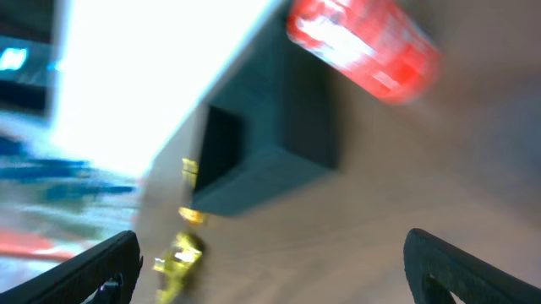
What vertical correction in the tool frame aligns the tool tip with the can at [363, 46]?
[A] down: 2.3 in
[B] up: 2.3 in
[B]
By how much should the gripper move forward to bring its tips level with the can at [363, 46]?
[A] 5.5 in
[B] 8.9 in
[A]
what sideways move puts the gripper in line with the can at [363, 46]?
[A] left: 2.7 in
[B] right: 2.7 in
[B]
